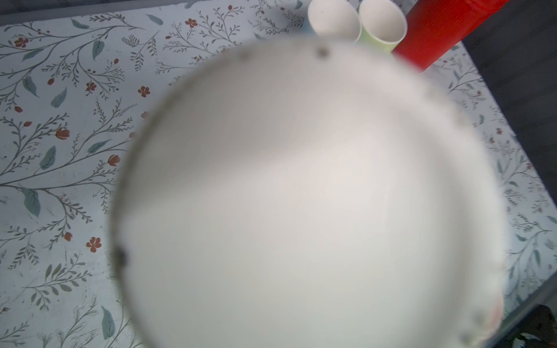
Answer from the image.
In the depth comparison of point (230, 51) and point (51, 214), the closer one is point (51, 214).
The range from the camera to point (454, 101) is 43.5 cm.
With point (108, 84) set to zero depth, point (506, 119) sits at 17.1 cm.
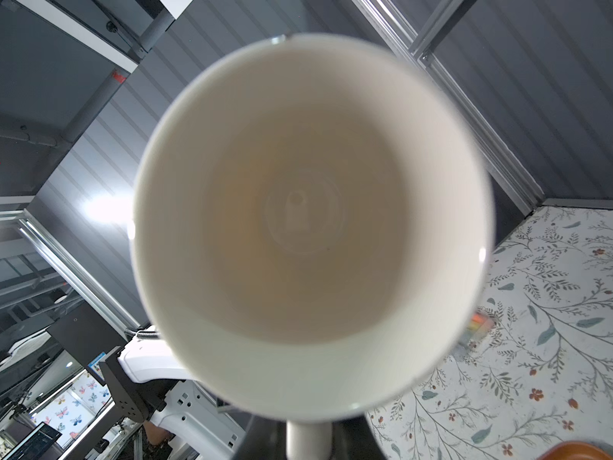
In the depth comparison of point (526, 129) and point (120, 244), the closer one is point (526, 129).
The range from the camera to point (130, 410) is 40.7 cm.
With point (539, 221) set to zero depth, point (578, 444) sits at -28.7 cm.
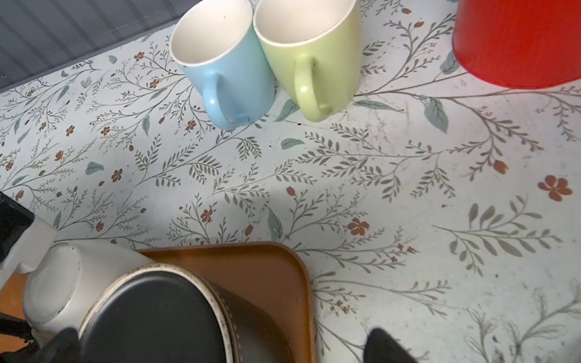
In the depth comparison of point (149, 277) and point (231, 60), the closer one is point (149, 277).
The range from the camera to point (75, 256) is 21.6 cm.
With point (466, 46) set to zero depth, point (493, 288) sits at -5.2 cm.
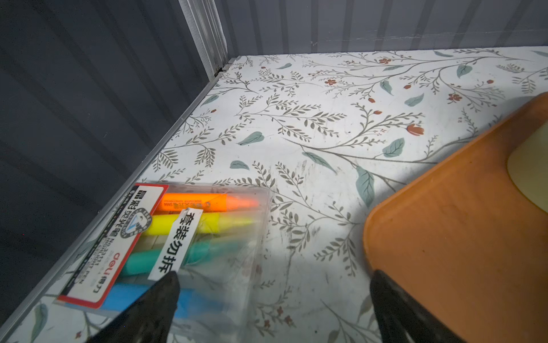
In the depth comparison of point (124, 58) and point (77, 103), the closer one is point (77, 103).
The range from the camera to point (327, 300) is 12.3 cm.
